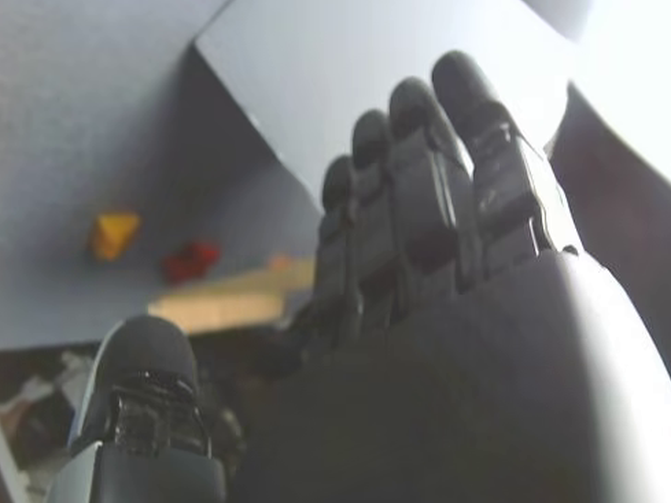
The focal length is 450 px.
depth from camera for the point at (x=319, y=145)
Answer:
The depth is 23.8 cm.
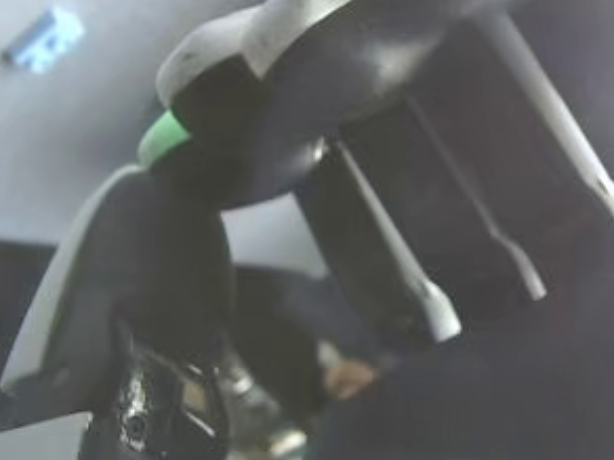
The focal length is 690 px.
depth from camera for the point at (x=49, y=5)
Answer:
The depth is 35.5 cm.
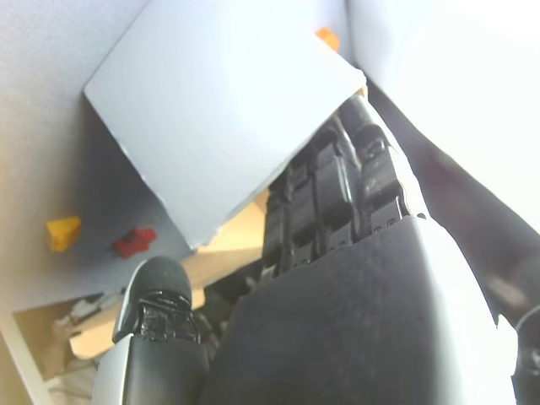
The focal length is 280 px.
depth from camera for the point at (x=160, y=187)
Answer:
The depth is 18.1 cm.
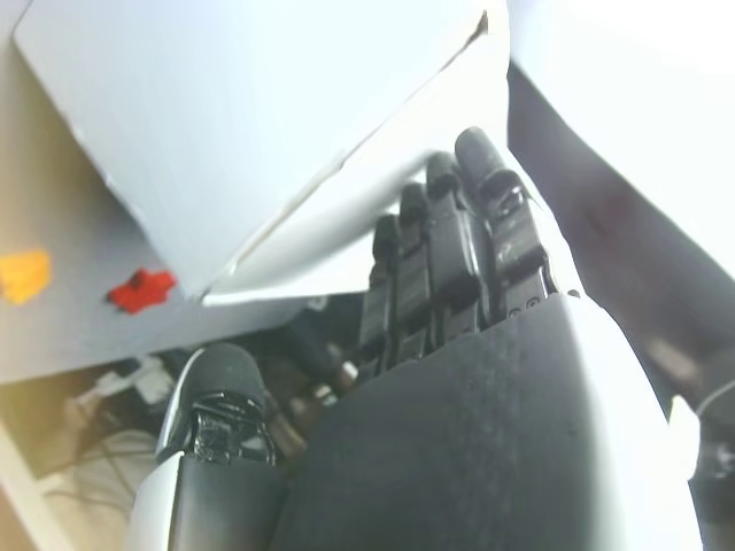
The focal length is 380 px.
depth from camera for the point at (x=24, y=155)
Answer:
The depth is 21.3 cm.
